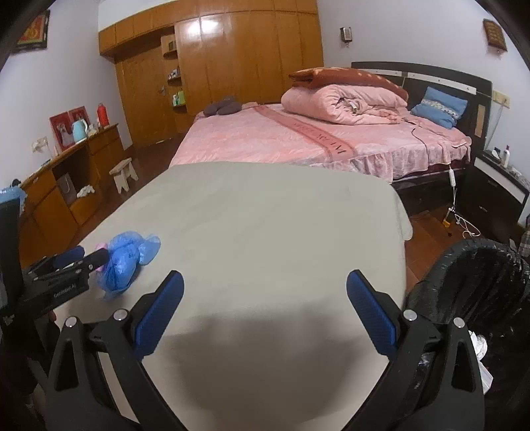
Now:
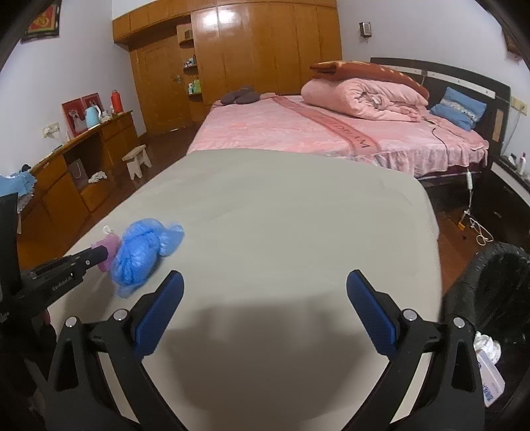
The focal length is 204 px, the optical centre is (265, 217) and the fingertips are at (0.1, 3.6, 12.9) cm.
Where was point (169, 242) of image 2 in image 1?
[147, 252]
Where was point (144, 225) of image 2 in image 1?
[126, 238]
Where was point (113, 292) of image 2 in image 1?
[100, 297]
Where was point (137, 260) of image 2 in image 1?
[119, 268]
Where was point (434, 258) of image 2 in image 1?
[400, 260]
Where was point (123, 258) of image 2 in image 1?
[108, 267]
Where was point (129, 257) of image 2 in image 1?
[113, 265]
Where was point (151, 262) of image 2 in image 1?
[131, 270]
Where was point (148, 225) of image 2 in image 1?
[128, 237]
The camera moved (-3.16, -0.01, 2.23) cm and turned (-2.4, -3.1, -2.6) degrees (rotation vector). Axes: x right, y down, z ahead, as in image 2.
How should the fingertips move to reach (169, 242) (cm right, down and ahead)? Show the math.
Same point in image 1: (147, 252)
Lens distortion: too large to triangulate
Estimated depth ≈ 23.8 cm
Right of the camera ≈ -12.2 cm
Down from the camera ≈ 3.3 cm
From the fingertips = (right, down, depth) − fingertips = (-12.2, 3.3, 23.8) − (0.1, 3.6, 12.9) = (-12.3, -0.3, 10.9) cm
Between the fingers? no
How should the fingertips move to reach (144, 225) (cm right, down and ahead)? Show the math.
Same point in image 1: (126, 238)
Lens distortion: too large to triangulate
Estimated depth ≈ 23.5 cm
Right of the camera ≈ -16.0 cm
Down from the camera ≈ 1.1 cm
From the fingertips = (right, down, depth) − fingertips = (-16.0, 1.1, 23.5) − (0.1, 3.6, 12.9) = (-16.1, -2.5, 10.6) cm
Between the fingers? no
